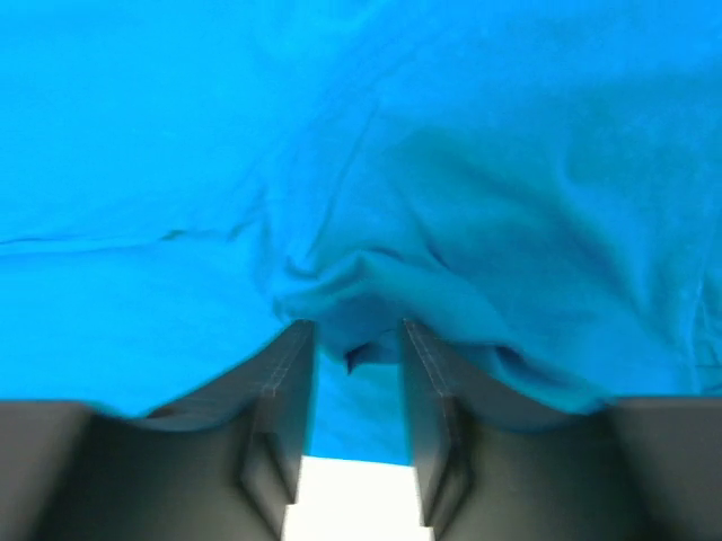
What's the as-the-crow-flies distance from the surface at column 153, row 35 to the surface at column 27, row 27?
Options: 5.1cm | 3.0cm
5.1cm
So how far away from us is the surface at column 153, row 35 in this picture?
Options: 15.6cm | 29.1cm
15.6cm
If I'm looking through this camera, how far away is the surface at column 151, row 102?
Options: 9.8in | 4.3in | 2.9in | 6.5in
6.5in
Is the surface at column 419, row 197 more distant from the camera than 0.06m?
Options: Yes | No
Yes
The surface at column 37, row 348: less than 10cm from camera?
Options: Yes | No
No
